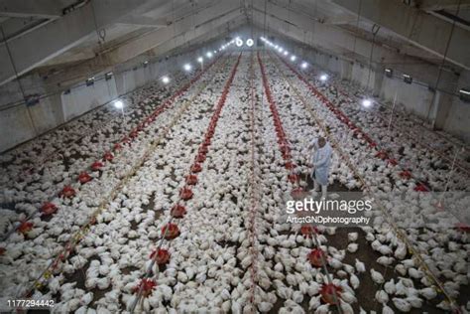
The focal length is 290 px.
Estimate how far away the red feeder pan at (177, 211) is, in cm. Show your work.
Edges: (170, 211), (186, 211)
Actual size ≈ 25.9 cm
Size in pixels = 186 - 170 = 16 px
Depth = focal length × actual size / size in pixels = 290 × 25.9 / 16 = 469.4 cm
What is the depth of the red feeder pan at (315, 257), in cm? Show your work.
Edges: (316, 248), (316, 267)
Actual size ≈ 24.9 cm
Size in pixels = 267 - 248 = 19 px
Depth = focal length × actual size / size in pixels = 290 × 24.9 / 19 = 380.1 cm
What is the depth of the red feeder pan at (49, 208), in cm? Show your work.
Edges: (40, 209), (57, 209)
Actual size ≈ 29.9 cm
Size in pixels = 57 - 40 = 17 px
Depth = focal length × actual size / size in pixels = 290 × 29.9 / 17 = 510.1 cm
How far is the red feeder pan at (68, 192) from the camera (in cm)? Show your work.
Edges: (58, 193), (75, 193)
Actual size ≈ 31.4 cm
Size in pixels = 75 - 58 = 17 px
Depth = focal length × actual size / size in pixels = 290 × 31.4 / 17 = 535.6 cm
